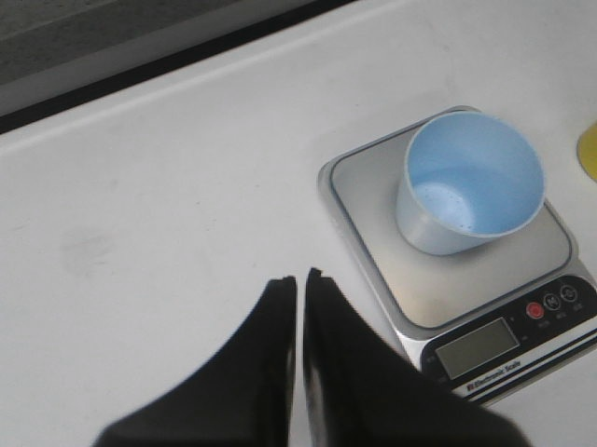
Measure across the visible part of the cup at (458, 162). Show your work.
Physical span ≈ 7.4 cm
Edge pixels: (442, 116), (486, 242)
Apparent span = √((486 - 442)² + (242 - 116)²) = 133 px
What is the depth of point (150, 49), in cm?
39.4
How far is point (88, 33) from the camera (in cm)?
33.4
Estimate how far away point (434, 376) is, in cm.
30.6
